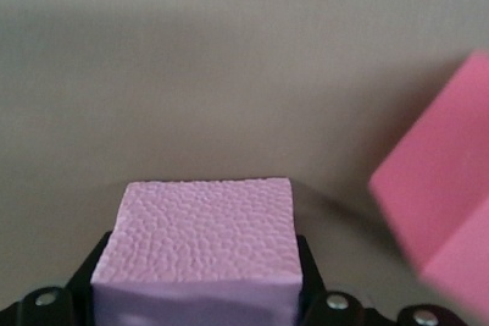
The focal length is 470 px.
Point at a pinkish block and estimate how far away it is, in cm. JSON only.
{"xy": [196, 277], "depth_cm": 12.4}
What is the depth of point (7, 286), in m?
0.185
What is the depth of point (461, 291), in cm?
11.3
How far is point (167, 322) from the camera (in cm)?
12.6
